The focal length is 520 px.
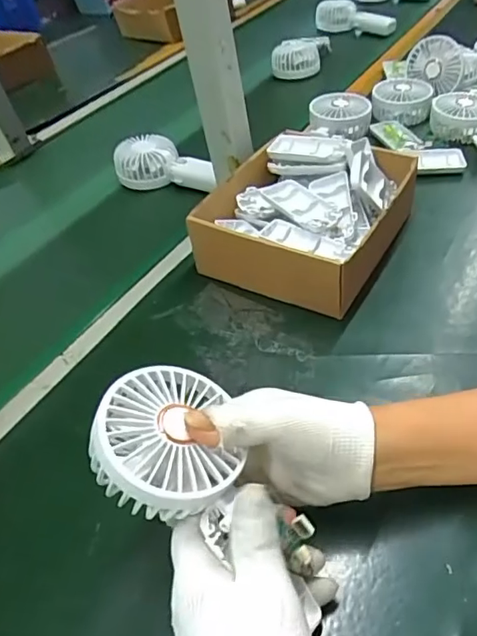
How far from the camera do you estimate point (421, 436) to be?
1.048 feet

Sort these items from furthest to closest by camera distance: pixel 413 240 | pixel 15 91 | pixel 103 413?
pixel 15 91 → pixel 413 240 → pixel 103 413

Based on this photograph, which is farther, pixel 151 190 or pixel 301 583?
pixel 151 190

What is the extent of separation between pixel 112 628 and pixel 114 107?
0.81 metres

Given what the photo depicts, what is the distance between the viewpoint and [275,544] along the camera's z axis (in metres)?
0.28

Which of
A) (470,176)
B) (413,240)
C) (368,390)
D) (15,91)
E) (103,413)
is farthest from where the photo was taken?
(15,91)

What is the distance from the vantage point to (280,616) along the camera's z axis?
0.25 metres

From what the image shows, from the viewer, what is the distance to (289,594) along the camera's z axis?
25.9cm

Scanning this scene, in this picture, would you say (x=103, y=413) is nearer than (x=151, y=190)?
Yes

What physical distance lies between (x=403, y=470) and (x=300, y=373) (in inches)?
5.93

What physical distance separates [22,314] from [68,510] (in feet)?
0.91

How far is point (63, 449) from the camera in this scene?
1.426 feet

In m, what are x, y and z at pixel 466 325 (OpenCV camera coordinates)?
(0.217, 0.007, 0.476)

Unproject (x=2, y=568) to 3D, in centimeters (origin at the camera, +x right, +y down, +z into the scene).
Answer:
(-16.1, 17.4, 37.6)

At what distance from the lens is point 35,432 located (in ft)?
1.48

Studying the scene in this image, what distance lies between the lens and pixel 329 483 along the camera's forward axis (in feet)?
1.06

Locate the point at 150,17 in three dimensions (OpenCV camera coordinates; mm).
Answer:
(-175, -626, 1170)

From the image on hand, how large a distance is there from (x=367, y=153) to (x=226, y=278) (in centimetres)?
21.3

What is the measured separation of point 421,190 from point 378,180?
0.09 m

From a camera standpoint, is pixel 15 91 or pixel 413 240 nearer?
pixel 413 240

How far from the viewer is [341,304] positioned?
484mm

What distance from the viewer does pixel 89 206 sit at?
0.80 meters

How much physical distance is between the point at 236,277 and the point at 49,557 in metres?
0.30
